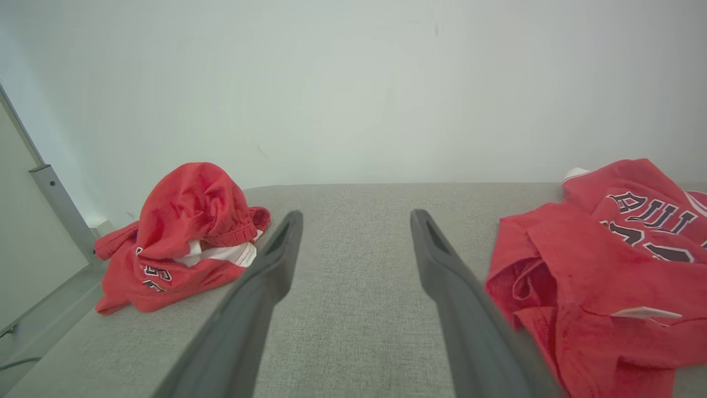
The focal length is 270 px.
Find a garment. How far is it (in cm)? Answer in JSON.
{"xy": [183, 250], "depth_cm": 23.9}
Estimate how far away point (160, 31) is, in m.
0.560
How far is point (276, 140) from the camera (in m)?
0.647
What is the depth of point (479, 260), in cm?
27.5
